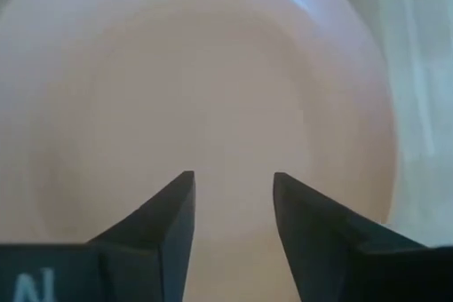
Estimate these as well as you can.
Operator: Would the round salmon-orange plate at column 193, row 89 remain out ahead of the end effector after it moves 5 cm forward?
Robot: yes
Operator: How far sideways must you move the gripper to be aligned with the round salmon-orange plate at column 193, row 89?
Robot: Best guess: 22 mm left.
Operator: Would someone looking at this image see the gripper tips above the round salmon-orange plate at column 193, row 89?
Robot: No.
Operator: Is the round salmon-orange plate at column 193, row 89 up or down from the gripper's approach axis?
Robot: The gripper should go up.
